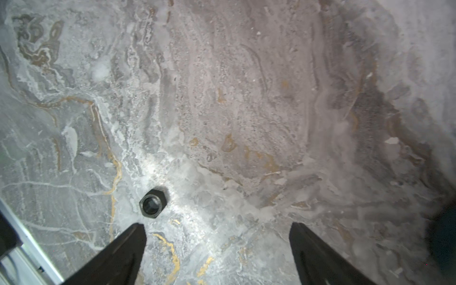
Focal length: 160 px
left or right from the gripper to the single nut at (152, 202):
left
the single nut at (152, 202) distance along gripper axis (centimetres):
4.3
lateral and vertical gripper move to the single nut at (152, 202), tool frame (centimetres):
left by 6.1; down by 2.4
